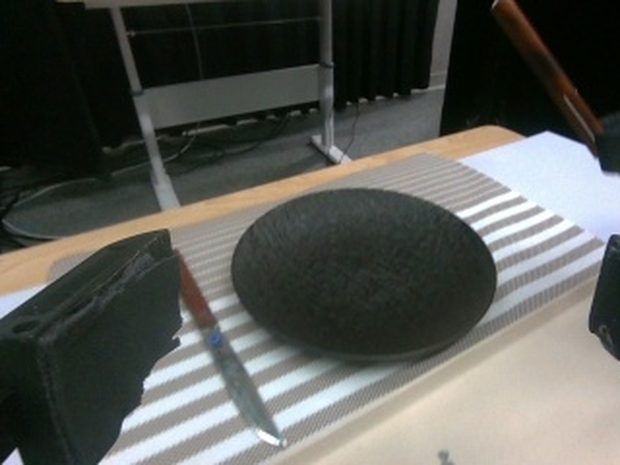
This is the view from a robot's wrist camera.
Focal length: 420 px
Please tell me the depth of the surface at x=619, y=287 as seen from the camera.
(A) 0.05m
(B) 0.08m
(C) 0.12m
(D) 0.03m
B
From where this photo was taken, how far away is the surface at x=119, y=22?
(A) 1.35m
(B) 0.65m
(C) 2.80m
A
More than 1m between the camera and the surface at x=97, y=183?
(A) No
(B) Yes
B
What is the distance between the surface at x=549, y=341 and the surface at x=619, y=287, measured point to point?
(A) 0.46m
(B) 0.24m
B
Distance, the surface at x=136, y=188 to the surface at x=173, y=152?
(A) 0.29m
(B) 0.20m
A
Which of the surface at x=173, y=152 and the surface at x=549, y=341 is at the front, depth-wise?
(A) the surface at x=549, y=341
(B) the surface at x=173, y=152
A
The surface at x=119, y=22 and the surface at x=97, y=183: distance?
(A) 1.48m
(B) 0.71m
B
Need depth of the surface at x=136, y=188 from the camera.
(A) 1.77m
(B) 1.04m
A
